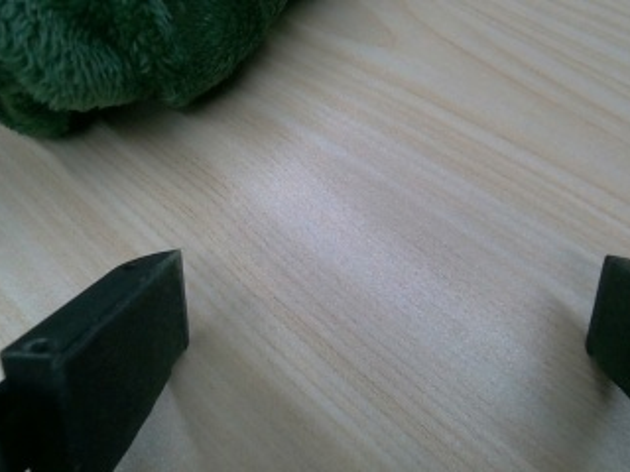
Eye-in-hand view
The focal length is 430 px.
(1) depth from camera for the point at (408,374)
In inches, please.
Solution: 3.7 in
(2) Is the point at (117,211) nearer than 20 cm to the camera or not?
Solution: yep
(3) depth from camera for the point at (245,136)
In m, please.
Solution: 0.128 m
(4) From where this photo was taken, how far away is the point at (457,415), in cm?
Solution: 8.9 cm
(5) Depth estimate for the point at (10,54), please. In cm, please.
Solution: 9.4 cm
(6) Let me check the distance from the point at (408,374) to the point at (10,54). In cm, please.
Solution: 10.9 cm
